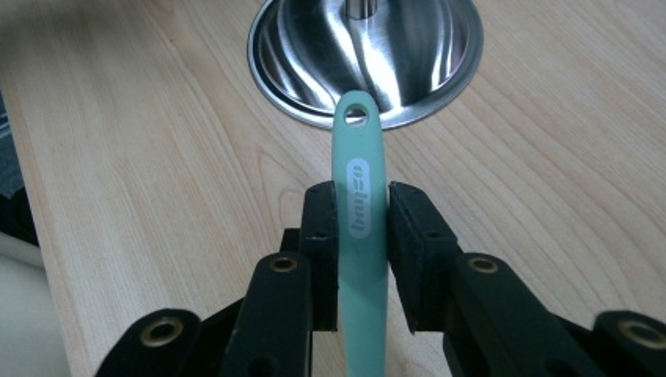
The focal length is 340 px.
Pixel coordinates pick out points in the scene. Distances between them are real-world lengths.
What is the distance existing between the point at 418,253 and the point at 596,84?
7.27 inches

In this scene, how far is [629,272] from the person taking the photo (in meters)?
0.148

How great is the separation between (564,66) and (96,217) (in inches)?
10.86

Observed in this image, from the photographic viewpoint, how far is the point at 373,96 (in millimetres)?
192

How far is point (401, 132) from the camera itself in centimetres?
18.8

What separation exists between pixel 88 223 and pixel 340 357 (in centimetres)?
15.1

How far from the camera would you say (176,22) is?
0.242 meters

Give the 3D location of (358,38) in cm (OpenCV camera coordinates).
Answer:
(1.6, -8.9, 20.4)

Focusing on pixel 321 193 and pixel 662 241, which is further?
pixel 662 241

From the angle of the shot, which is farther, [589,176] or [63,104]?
[63,104]

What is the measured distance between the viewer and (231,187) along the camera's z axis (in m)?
0.185

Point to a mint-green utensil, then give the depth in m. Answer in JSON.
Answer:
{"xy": [358, 145], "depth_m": 0.096}

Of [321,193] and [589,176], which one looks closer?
[321,193]

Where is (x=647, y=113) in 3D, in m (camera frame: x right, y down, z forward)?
(0.164, -0.039, 0.177)

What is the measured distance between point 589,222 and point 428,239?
0.436ft

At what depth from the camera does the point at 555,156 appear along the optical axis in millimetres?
173

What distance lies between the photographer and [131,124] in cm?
21.0

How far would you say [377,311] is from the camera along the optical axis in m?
0.095
